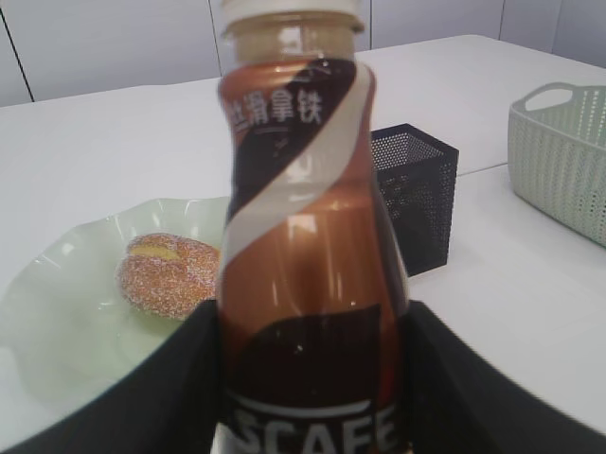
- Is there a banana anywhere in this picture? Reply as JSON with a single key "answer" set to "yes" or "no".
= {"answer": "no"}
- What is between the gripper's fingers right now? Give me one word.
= Bottle
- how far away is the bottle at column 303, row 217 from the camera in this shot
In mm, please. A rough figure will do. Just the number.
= 96
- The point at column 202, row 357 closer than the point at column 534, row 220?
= yep
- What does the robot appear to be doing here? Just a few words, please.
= Picking up or moving a drink bottle
